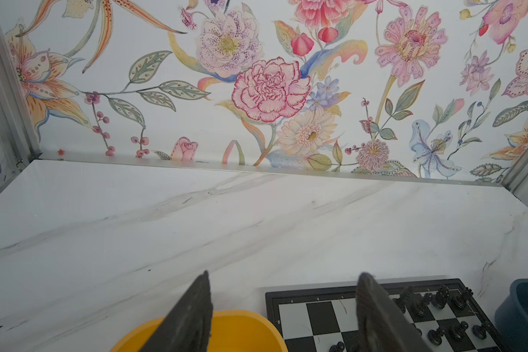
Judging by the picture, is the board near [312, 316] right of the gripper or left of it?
right
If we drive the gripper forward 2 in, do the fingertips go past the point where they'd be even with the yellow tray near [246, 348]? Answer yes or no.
no
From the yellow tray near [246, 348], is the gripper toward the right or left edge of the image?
right
